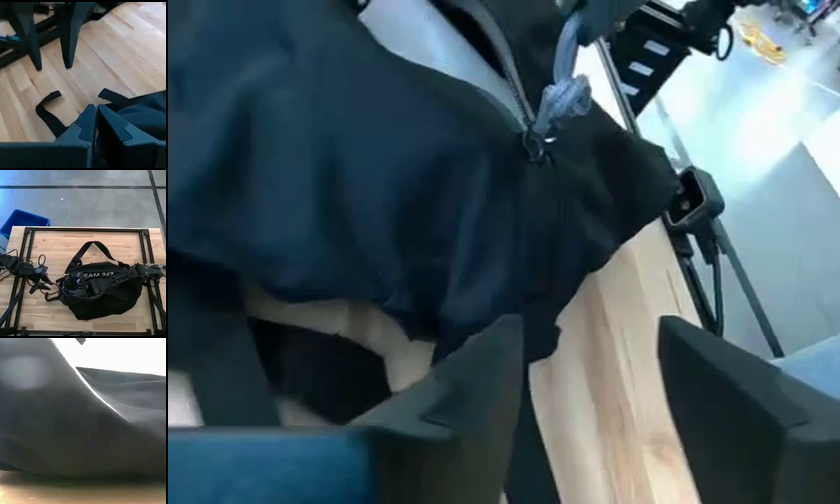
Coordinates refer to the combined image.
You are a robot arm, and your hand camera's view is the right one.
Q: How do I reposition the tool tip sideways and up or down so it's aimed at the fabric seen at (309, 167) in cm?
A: 10.7 centimeters left; 2.7 centimeters up.
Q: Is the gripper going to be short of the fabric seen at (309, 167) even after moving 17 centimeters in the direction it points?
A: No.
